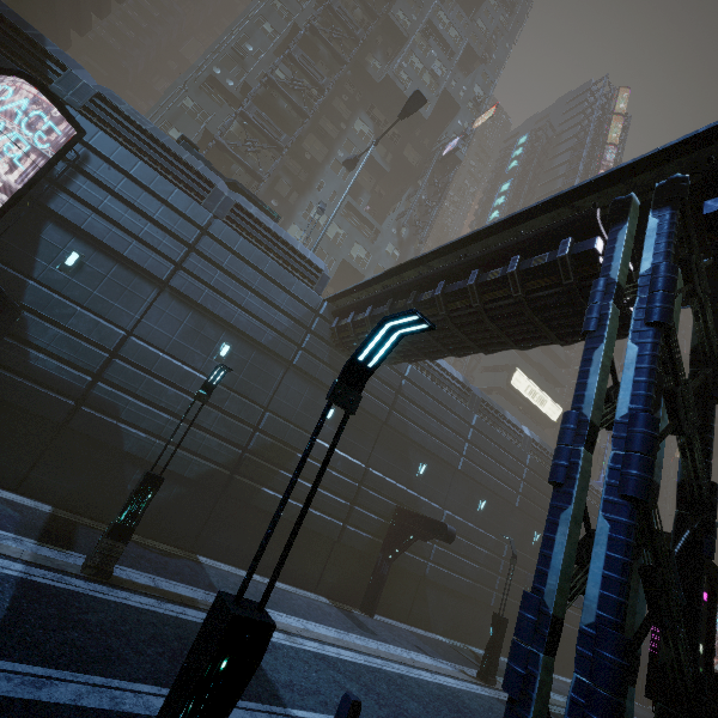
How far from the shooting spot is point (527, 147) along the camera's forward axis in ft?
209

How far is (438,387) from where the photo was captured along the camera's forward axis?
72.8ft

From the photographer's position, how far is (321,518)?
17.4 metres

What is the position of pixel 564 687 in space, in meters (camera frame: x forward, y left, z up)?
(22.97, -12.01, -19.24)

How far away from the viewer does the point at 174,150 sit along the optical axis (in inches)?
613

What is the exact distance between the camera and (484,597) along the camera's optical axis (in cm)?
2279

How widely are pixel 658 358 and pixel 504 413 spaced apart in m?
21.1

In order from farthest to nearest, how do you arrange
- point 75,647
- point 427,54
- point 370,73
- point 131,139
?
point 427,54 → point 370,73 → point 131,139 → point 75,647

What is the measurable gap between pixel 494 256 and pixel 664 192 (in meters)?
3.90

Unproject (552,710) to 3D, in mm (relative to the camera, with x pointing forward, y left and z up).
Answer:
(16570, -8153, -14830)

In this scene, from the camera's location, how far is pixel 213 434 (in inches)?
603

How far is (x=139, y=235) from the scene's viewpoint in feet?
46.6

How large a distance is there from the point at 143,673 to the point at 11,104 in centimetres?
1691

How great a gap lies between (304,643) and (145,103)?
72.8 meters

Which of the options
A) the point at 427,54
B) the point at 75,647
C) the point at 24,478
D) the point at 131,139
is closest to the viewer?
the point at 75,647

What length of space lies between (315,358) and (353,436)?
4.32 metres

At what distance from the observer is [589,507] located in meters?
30.1

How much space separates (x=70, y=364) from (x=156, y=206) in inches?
261

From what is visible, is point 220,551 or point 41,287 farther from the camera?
point 220,551

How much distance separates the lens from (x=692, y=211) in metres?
8.36

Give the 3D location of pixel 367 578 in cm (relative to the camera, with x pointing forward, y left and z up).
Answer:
(1877, -42, -1064)

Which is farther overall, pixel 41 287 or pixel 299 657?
pixel 41 287
